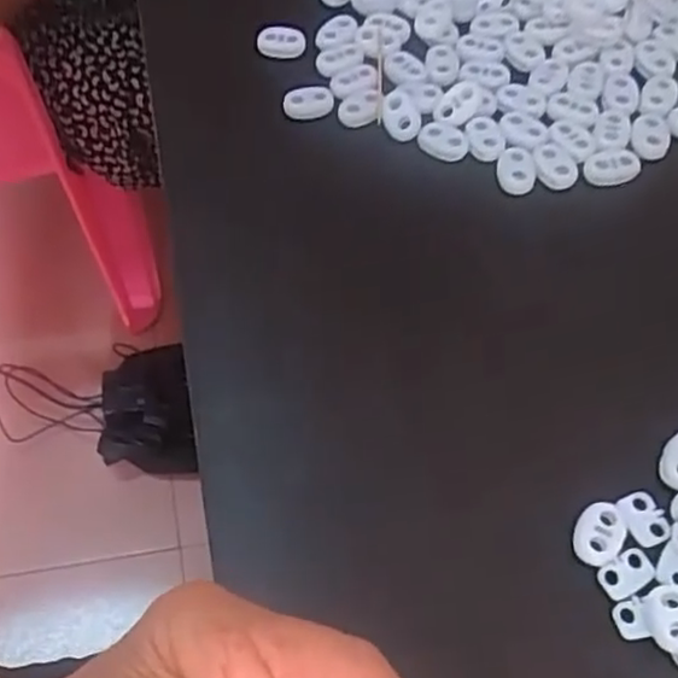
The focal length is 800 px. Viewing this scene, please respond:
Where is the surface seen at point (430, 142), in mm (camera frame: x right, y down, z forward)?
(37, -83, 370)

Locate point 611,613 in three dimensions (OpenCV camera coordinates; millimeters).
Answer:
(88, 91, 263)

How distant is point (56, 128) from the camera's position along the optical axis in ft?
2.958

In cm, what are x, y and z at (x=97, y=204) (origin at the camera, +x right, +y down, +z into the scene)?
(-31.3, -16.7, 102.2)

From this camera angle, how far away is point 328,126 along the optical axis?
384 millimetres

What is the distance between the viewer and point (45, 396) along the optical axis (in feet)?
3.608

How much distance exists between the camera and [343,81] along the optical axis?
0.387 metres

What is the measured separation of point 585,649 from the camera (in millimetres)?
258

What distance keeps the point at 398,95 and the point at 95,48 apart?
0.632 m

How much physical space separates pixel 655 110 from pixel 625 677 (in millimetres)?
243

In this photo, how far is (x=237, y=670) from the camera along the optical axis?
0.174 meters

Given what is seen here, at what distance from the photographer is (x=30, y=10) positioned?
88.5 cm

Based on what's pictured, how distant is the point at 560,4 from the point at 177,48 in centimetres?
18.0

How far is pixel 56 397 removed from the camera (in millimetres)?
1101

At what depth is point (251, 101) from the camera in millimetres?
391

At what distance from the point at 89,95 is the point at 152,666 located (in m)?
0.830

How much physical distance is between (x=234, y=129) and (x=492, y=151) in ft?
0.389

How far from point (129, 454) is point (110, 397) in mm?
102
